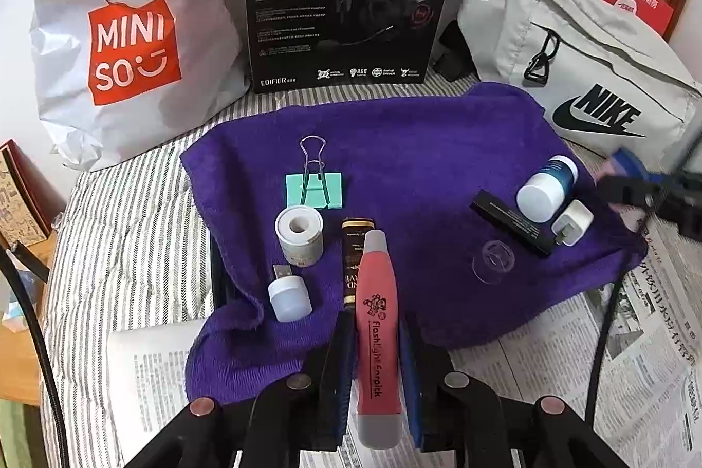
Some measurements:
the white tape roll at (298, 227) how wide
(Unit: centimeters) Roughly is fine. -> Something like 3 cm.
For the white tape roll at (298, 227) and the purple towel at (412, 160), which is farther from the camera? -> Looks like the purple towel.
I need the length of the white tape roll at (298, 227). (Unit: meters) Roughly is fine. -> Roughly 0.04 m.
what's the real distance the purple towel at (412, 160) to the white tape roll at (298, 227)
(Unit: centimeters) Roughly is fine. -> Somewhere around 13 cm.
